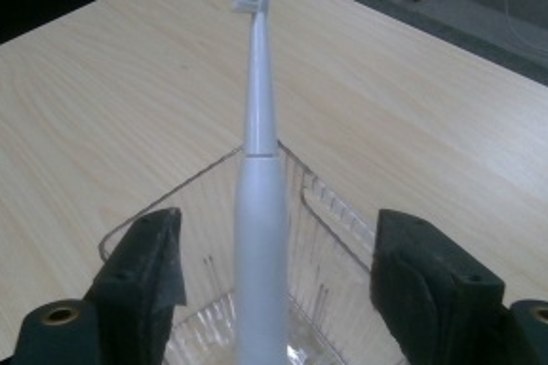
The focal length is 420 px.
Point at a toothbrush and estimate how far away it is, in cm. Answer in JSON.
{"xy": [261, 206], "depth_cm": 17.2}
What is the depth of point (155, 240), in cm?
8.4
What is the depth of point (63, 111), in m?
0.38
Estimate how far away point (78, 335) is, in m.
0.06
